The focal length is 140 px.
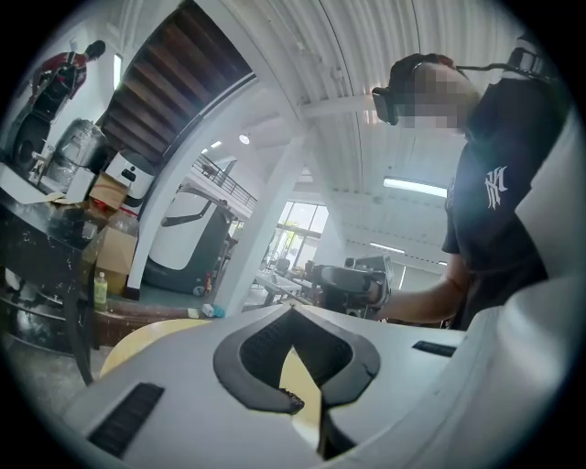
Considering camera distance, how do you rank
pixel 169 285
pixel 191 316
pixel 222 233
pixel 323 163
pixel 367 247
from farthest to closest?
pixel 367 247
pixel 323 163
pixel 222 233
pixel 169 285
pixel 191 316

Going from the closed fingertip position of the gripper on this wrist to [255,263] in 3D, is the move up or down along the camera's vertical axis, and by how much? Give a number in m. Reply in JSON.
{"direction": "down", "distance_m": 0.229}

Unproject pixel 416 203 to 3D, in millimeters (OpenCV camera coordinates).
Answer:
(2378, -626, 2218)

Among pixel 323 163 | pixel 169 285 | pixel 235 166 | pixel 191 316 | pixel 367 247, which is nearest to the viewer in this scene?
pixel 191 316

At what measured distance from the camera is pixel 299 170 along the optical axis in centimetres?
167.8

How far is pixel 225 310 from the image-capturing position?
117.2cm

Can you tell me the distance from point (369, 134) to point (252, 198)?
24.690ft

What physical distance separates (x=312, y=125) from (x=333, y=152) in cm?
56.5

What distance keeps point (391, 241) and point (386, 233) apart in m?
0.51

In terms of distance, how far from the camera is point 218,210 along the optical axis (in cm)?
133.8

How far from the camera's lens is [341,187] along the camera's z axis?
9.219 feet

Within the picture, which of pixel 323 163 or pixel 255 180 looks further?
pixel 255 180

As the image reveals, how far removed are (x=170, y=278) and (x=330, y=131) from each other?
259.1cm

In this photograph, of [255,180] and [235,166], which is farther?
[255,180]

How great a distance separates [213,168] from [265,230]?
6722 millimetres

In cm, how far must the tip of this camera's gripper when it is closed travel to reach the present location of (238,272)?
131.9

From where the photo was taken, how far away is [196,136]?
85.7 centimetres

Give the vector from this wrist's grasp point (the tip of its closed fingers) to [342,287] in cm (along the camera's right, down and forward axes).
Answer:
(6.2, 2.3, 8.4)

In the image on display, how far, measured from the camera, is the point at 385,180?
5.589 feet

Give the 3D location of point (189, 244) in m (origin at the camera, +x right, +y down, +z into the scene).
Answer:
(-1.010, 0.082, 1.143)

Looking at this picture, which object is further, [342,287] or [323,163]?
[323,163]

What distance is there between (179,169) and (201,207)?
475 mm

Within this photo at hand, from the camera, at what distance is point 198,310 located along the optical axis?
1017mm

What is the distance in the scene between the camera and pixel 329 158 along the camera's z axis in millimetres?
2199

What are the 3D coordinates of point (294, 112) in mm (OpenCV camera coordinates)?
(-12, -1450, 1328)

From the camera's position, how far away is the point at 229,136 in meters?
5.11

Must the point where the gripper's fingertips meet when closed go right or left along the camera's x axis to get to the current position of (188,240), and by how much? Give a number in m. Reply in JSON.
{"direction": "left", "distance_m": 1.020}
